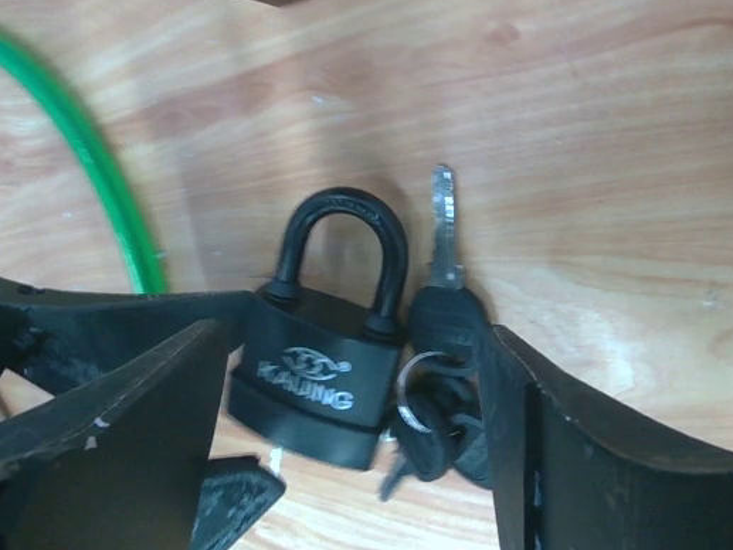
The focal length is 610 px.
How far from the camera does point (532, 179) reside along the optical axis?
163 millimetres

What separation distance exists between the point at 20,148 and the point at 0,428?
27.0cm

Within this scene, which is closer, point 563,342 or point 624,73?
point 624,73

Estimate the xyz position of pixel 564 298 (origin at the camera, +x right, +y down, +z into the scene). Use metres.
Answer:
(0.055, 0.006, 0.168)

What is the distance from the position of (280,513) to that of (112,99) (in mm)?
194

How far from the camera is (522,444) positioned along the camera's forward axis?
10.2 cm

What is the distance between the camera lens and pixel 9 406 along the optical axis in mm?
387

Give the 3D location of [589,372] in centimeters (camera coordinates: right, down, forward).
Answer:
(6.2, 2.7, 17.1)

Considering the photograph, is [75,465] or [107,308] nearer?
[75,465]

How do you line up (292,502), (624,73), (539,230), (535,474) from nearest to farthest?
(535,474)
(624,73)
(539,230)
(292,502)

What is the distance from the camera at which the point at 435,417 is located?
185 mm

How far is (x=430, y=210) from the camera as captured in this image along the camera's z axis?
0.184 meters

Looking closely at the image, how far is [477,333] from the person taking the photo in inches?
7.06

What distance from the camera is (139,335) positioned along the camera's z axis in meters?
0.211

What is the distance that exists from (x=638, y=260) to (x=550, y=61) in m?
0.055

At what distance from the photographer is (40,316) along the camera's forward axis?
20.1 centimetres

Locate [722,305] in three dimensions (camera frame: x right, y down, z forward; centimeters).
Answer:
(8.6, 0.7, 14.6)

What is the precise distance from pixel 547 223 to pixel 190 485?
10.9 centimetres

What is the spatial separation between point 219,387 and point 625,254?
10.6 cm

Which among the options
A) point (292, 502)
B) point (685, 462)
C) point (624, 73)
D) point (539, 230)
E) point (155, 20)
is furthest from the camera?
point (292, 502)

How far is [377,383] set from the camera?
0.190 meters

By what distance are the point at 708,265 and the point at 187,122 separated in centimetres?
18.2

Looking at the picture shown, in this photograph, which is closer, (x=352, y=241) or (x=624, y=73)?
(x=624, y=73)
